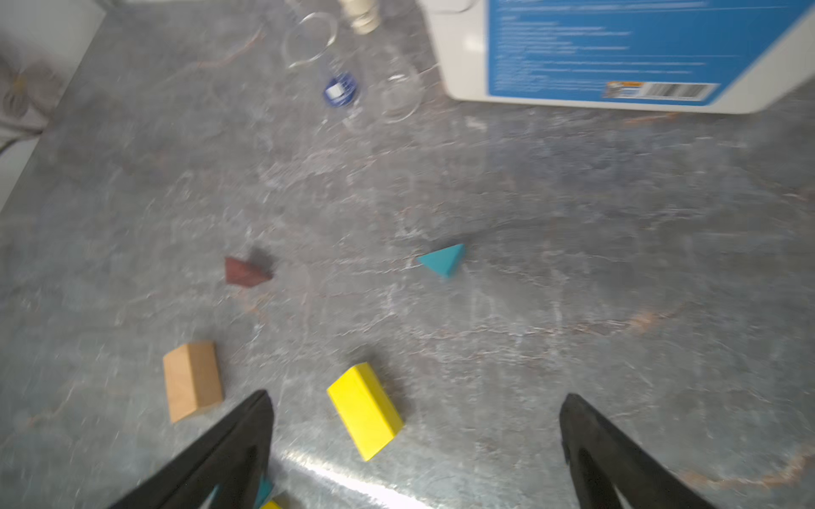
Question: If the photo is cropped starting at the lower edge, would the blue label at x=652, y=51 be removed before the yellow brick at x=366, y=410?
Answer: no

Question: If the small barcode at x=655, y=90 tows the yellow brick at x=366, y=410 behind it, which way is the pair heading in the image, left or right?
Answer: right

Question: Would shoving the small barcode at x=655, y=90 leftward bring it closer to the middle of the picture?
Answer: yes

Question: If a sheet were pulled sideways across the picture so it covered the yellow brick at x=366, y=410 before the blue label at x=652, y=51, which side would it come from, left or right?
Answer: left

